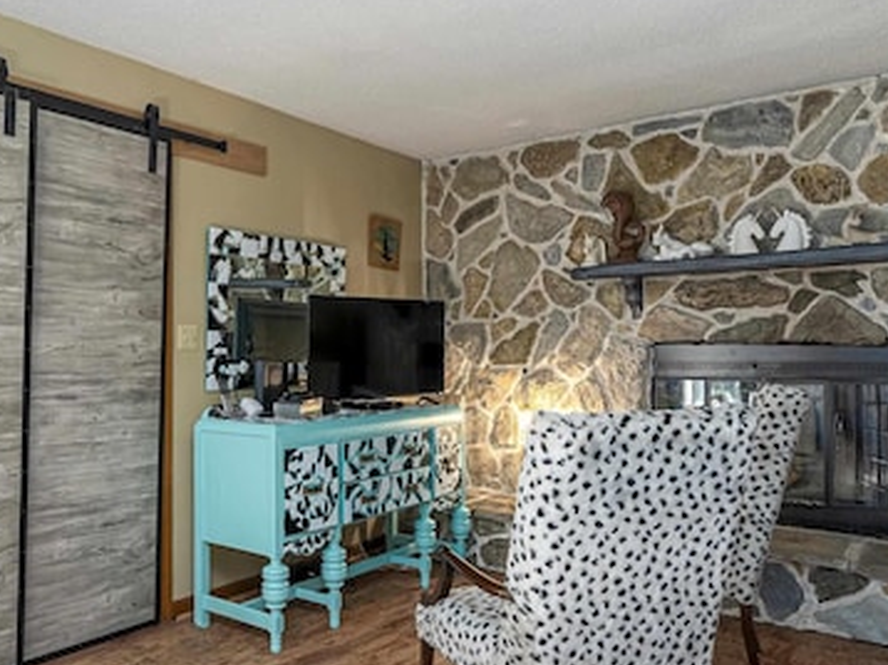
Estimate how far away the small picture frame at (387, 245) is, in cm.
485.2
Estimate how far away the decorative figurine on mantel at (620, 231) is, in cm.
425.4
